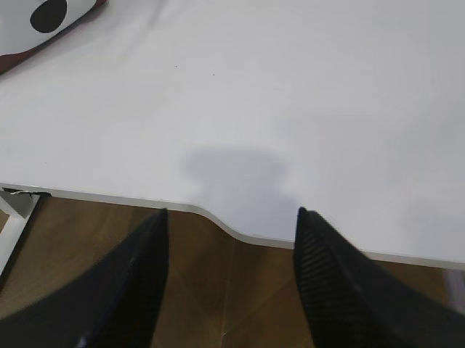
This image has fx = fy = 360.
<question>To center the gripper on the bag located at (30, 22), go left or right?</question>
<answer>For the bag located at (30, 22), it's left.</answer>
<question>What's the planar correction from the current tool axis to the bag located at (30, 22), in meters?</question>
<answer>You'd move 0.225 m to the left and 0.048 m up.</answer>
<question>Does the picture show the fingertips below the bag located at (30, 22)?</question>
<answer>Yes.</answer>
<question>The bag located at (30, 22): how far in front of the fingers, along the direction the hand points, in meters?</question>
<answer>That'd be 0.352 m.</answer>
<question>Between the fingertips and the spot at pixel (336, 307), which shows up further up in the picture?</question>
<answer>The fingertips are further up in the picture.</answer>
